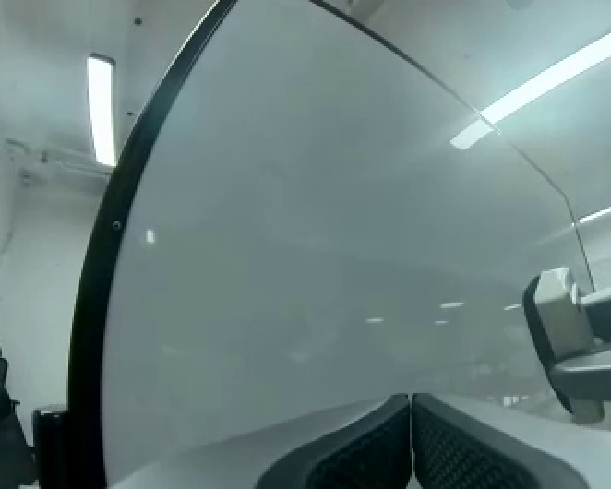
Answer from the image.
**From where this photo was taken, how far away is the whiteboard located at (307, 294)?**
Around 0.23m

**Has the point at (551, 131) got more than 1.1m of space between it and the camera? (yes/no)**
Yes

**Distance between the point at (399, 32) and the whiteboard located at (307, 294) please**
Around 2.91m

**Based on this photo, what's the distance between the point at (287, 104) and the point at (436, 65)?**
Around 2.93m

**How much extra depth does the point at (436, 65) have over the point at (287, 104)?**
Around 2.04m

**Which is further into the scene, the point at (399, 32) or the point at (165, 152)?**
The point at (399, 32)

